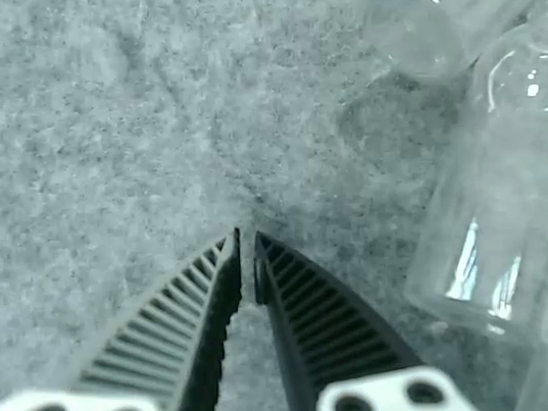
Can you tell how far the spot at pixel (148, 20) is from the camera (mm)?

The camera is 162 millimetres from the spot at pixel (148, 20).

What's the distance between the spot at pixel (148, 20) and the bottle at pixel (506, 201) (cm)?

approx 13.4 centimetres

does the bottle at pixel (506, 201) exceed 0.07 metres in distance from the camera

yes

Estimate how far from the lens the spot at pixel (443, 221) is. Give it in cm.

Estimated at 14.2 centimetres.

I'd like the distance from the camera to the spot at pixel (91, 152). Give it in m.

Around 0.154 metres.

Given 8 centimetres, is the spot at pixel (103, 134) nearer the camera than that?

no

